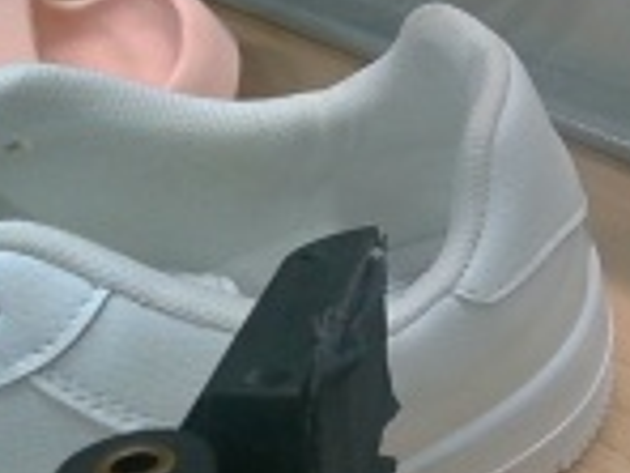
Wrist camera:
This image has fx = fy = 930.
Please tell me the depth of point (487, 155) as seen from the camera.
16.6cm
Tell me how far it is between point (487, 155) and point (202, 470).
10.9cm
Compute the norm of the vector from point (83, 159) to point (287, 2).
20.8cm
